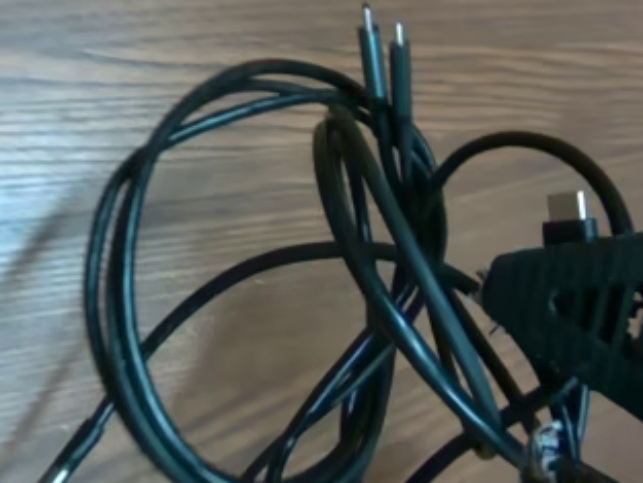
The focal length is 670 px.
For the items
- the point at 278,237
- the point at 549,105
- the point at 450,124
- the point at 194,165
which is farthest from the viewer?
the point at 549,105

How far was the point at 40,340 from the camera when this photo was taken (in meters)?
0.263

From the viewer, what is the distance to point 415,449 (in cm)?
36.4

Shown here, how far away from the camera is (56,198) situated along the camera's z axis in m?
0.274

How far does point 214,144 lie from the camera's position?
318 millimetres

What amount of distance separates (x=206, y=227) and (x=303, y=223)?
5.4 centimetres

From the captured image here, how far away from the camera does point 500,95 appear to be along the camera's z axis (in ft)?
1.416

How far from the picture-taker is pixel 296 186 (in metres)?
0.342

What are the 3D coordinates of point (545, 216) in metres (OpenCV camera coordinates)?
(0.136, -0.015, 0.440)

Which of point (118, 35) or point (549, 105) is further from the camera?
point (549, 105)

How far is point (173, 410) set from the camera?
29.2 cm

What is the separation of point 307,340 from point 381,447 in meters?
0.070

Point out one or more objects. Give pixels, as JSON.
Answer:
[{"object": "cables", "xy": [235, 278]}]

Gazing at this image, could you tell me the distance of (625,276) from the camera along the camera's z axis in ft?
0.516

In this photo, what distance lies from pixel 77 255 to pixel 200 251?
0.190ft

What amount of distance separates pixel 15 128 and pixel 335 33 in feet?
0.595

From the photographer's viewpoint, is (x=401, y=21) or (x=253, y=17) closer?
(x=253, y=17)

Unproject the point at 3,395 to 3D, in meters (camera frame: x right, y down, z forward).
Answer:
(-0.128, 0.062, 0.253)
